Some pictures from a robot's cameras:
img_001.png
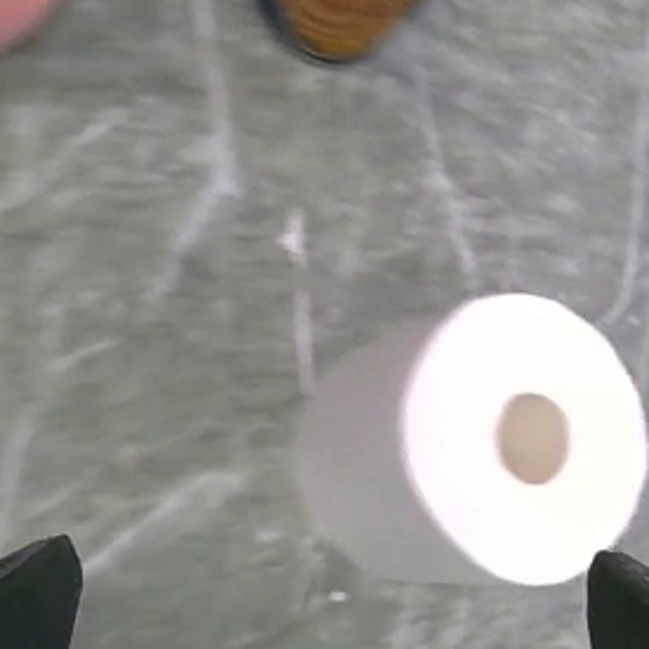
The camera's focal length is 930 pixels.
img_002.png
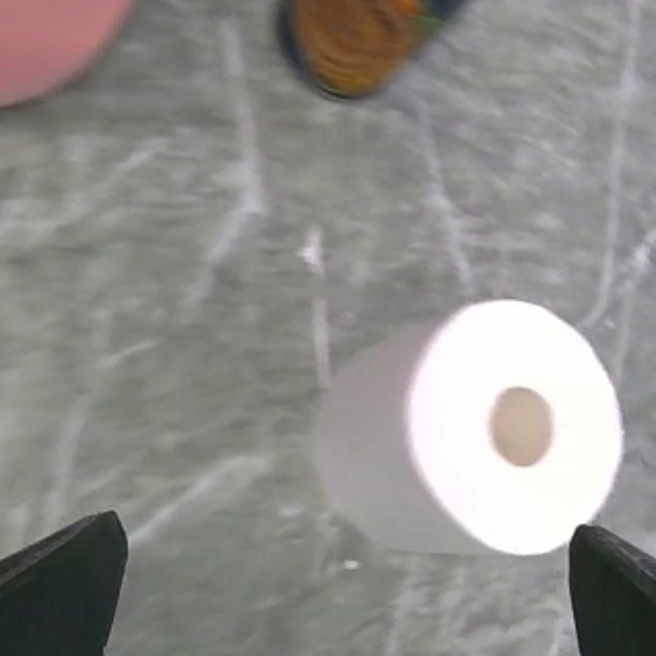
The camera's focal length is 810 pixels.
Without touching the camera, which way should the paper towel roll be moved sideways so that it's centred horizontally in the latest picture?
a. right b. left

b

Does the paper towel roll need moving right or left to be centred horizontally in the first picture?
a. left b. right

a

